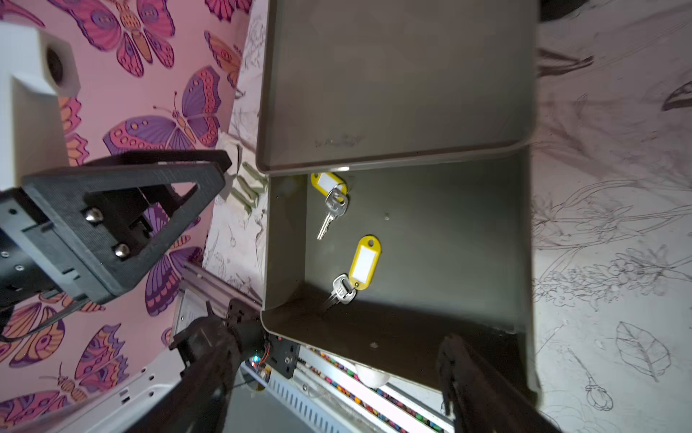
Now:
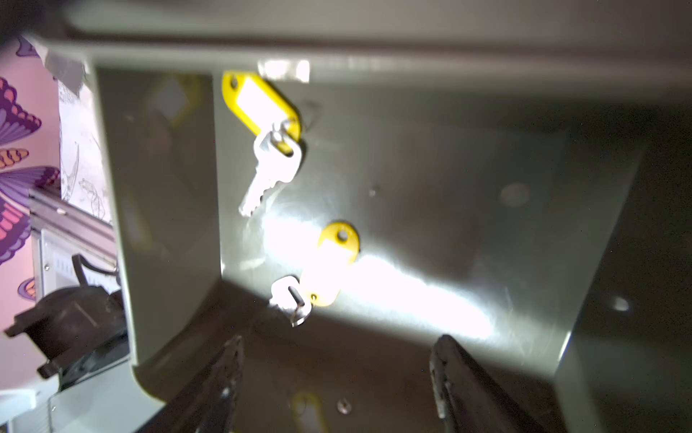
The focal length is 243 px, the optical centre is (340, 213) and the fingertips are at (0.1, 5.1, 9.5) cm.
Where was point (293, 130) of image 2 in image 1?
[343, 190]
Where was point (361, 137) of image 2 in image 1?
[377, 189]
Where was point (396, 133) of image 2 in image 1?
[395, 184]
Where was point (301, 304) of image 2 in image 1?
[349, 291]
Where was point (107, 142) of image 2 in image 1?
[270, 206]
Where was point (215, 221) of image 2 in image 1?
[303, 249]
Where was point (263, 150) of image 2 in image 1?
[329, 202]
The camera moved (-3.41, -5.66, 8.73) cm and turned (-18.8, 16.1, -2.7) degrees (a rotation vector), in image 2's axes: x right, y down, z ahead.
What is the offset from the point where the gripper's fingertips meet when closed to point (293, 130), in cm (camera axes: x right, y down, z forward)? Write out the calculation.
In image 1: (343, 190)
Lens distortion: small
Without the rotation = (343, 190) rotated by (18.8, -16.1, 2.7) degrees = (273, 99)
Shift in y = 99 − 130 = -31 px
Pixels from centre = 99 − 213 = -114 px
Depth = (focal length × move down − pixels from centre × move ahead) / shift = (243 × (-5.66) − (-114) × 8.73) / (-31) = (-1375.38 − (-995.22)) / (-31) = -380.16 / (-31) = 12.3 cm
Right of the camera ≈ -2.4 cm
Down from the camera ≈ -3.9 cm
From the fingertips = (right, down, depth) − fingertips = (-2.4, -3.9, 12.3) − (0.1, 5.1, 9.5) = (-2.5, -9.0, 2.8) cm
Would the fingertips close on that exact spot? no
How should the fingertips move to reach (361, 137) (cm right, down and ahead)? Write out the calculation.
In image 1: (377, 189)
Lens distortion: small
Without the rotation = (377, 189) rotated by (18.8, -16.1, 2.7) degrees = (311, 103)
Shift in x = 311 − 361 = -50 px
Pixels from centre = 311 − 340 = -29 px
Depth = (focal length × move right − pixels from centre × move ahead) / shift = (243 × (-3.41) − (-29) × 8.73) / (-50) = (-828.63 − (-253.17)) / (-50) = -575.46 / (-50) = 11.5 cm
Right of the camera ≈ 1.0 cm
Down from the camera ≈ -3.3 cm
From the fingertips = (right, down, depth) − fingertips = (1.0, -3.3, 11.5) − (0.1, 5.1, 9.5) = (0.9, -8.4, 2.0) cm
Would the fingertips close on that exact spot? no
